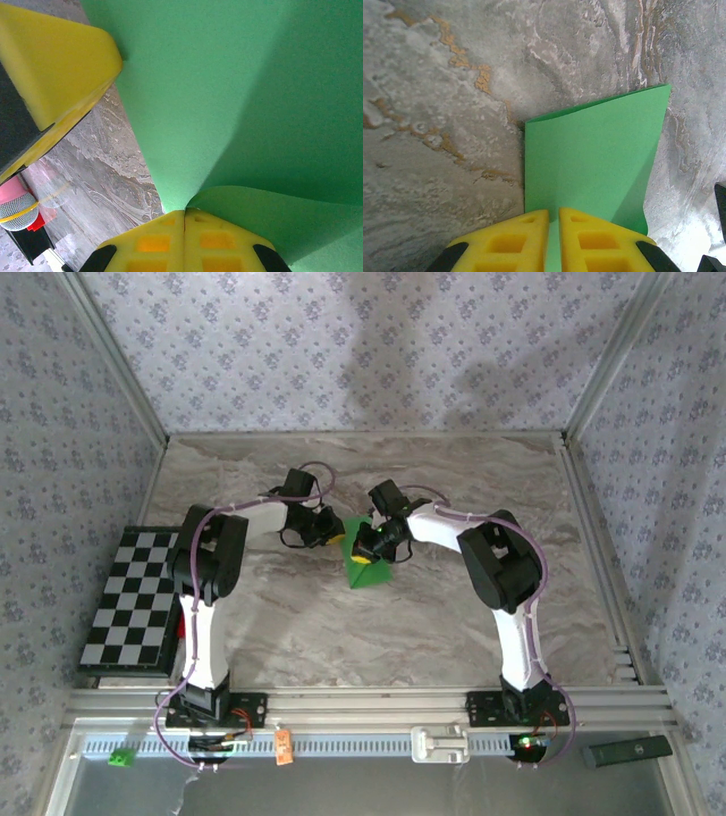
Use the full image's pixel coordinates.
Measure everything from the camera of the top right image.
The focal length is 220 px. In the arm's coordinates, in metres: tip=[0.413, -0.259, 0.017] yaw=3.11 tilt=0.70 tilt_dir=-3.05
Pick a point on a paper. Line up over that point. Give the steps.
Paper: pixel (595, 153)
Spot straight below the gripper: (548, 218)
Gap right in the image ≈ 0.027 m
Gap up in the image ≈ 0.023 m
Image right, in the arm's axes = (cos(yaw), sin(yaw)) = (cos(3.11), sin(3.11)) = (-1.000, 0.032)
Image up, in the arm's axes = (-sin(yaw), cos(yaw)) = (-0.032, -1.000)
Move = gap right × image right + gap up × image up = 0.027 × (-1.000, 0.032) + 0.023 × (-0.032, -1.000) = (-0.028, -0.022) m
Target = tip + move = (0.413, -0.259) + (-0.028, -0.022) = (0.385, -0.281) m
Distance to move = √((-0.028)² + (-0.022)²) = 0.036 m
Already lined up (within 0.02 m)? 0.036 ≥ 0.02, so no
